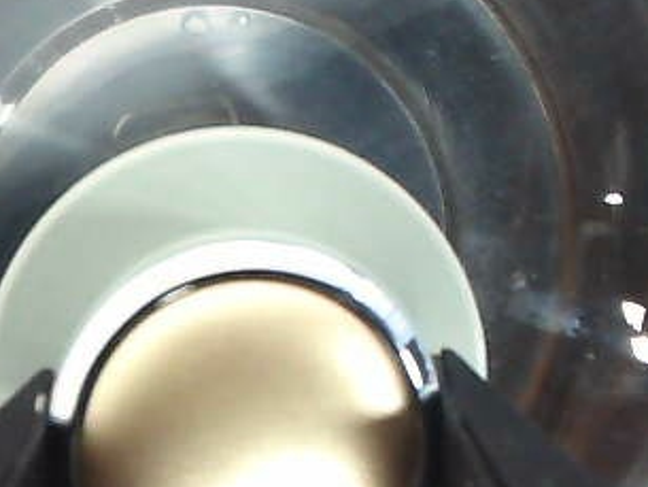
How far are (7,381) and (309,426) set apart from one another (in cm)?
4.7

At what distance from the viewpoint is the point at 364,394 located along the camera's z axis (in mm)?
113

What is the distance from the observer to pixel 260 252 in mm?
111

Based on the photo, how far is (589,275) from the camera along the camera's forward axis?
10.17 inches

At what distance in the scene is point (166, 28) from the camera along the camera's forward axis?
0.856ft

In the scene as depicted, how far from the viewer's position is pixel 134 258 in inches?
5.00

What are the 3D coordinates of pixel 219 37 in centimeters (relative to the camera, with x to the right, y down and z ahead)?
(-2.9, -5.7, 26.3)

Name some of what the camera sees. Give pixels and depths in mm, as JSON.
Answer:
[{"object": "lid knob", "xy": [251, 445], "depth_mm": 113}]

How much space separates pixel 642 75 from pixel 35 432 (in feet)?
0.506

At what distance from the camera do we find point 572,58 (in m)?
0.229

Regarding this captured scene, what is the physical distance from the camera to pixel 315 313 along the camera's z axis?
4.38 inches

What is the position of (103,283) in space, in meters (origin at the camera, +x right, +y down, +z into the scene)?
(-0.029, 0.005, 0.128)

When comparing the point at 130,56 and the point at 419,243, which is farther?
the point at 130,56

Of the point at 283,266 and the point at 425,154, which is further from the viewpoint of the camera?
the point at 425,154

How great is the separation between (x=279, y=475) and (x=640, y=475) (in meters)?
0.132

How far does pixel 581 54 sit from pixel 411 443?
0.137m

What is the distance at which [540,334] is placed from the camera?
0.272m

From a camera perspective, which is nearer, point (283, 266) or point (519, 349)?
point (283, 266)
